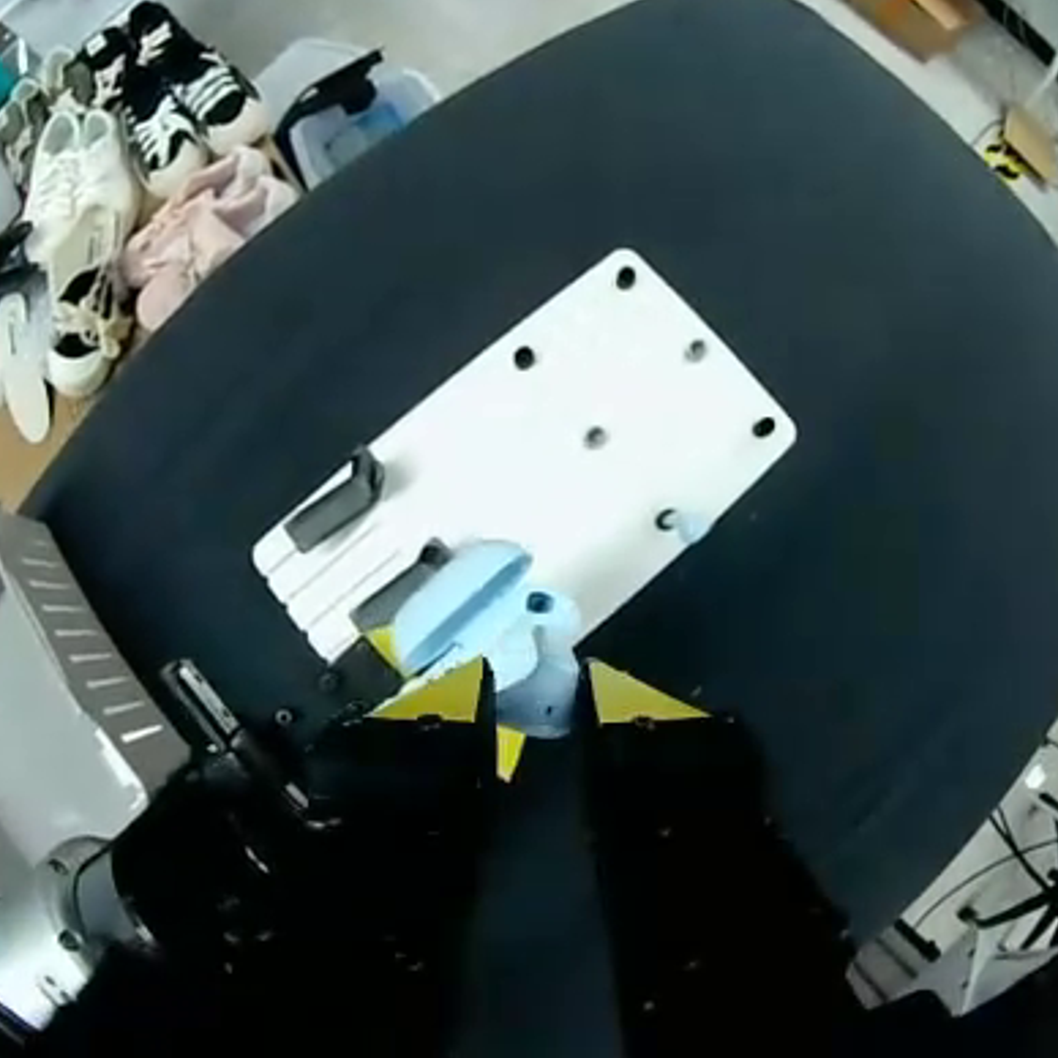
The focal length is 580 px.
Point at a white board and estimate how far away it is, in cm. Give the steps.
Pixel: (609, 415)
Edges: (436, 389), (613, 610)
Size in pixels = √((613 − 436)² + (610 − 389)²) = 283 px
True size ≈ 16.0 cm
Distance = focal length × true size ÷ size in pixels = 580 × 16.0 ÷ 283 = 32.8 cm
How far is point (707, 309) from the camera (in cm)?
34.4
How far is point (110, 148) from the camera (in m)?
0.592
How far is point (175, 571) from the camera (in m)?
0.317
